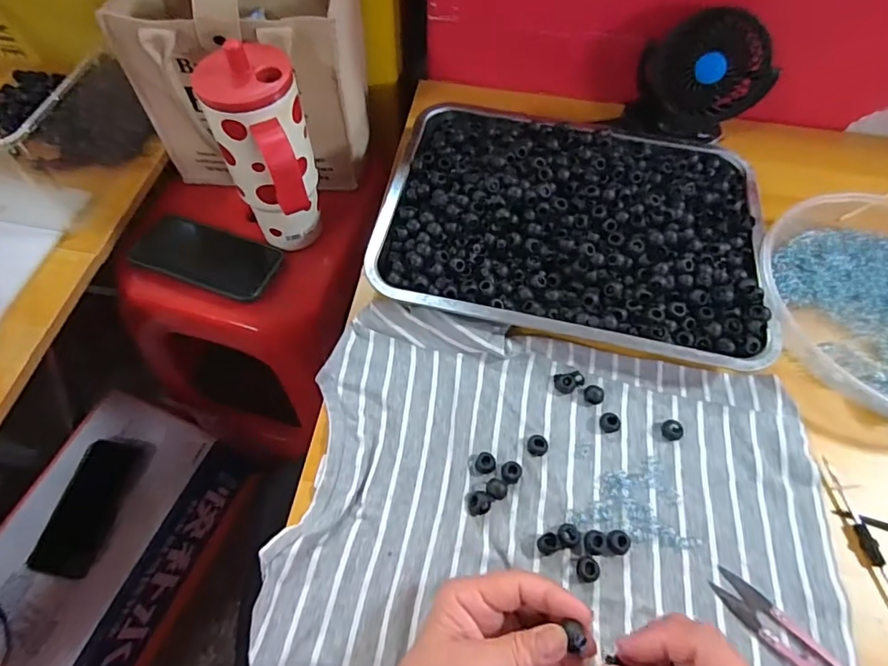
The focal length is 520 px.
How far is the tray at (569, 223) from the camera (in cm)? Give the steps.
Edges: (364, 252), (780, 336)
True size ≈ 40.0 cm
Size in pixels = √((780 − 364)² + (336 − 252)²) = 424 px
Depth = focal length × true size ÷ size in pixels = 520 × 40.0 ÷ 424 = 49.1 cm
